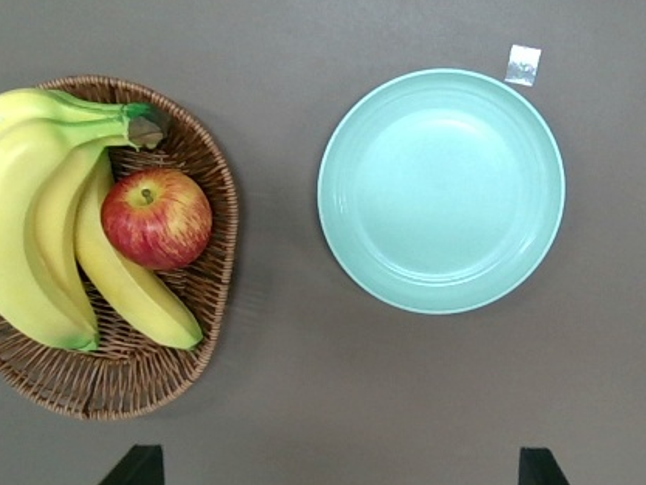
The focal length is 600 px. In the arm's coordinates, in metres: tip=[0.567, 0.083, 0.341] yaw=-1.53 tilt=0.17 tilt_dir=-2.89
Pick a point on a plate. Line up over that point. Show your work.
Plate: at (443, 178)
Going straight down, the gripper lands at: (353, 205)
Offset right in the image ≈ 0.075 m
Offset up in the image ≈ 0.019 m
Image right, in the arm's axes = (cos(yaw), sin(yaw)) = (cos(-1.53), sin(-1.53)) = (0.041, -0.999)
Image up, in the arm's axes = (-sin(yaw), cos(yaw)) = (0.999, 0.041)
Move = offset right · image right + offset up · image up = 0.075 · (0.041, -0.999) + 0.019 · (0.999, 0.041) = (0.022, -0.074) m
Goal = tip + move = (0.567, 0.083) + (0.022, -0.074) = (0.589, 0.009) m
Distance to move = √(0.022² + (-0.074)²) = 0.077 m
Lined up to begin with (within 0.02 m)? 0.077 ≥ 0.02, so no
